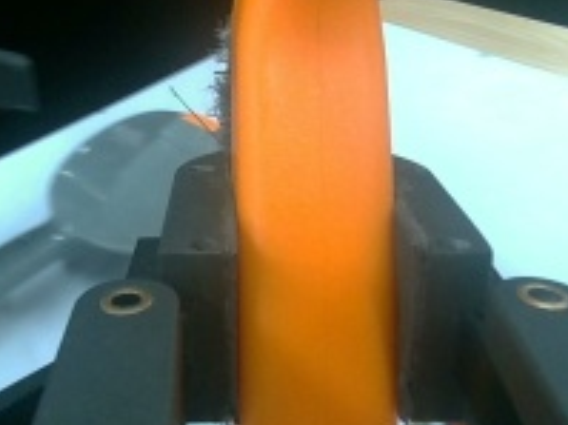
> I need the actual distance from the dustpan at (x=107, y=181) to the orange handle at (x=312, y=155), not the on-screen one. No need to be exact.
37 cm.
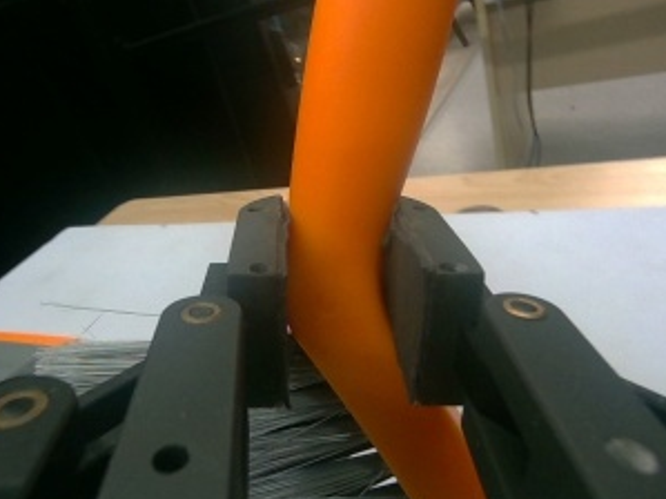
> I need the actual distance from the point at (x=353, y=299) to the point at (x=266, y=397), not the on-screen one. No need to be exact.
3 cm.
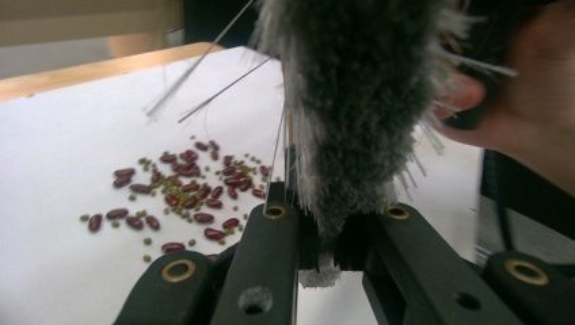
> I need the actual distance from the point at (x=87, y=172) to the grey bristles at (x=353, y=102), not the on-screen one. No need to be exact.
28 cm.
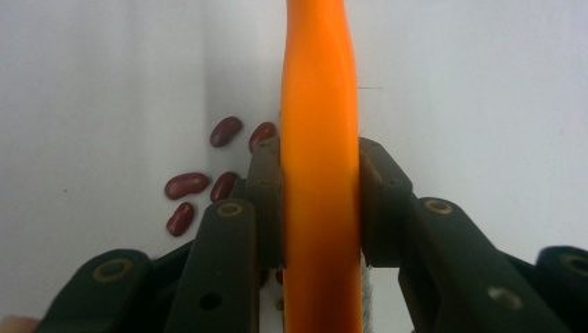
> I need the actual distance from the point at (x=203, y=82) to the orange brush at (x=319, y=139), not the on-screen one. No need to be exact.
8 cm.
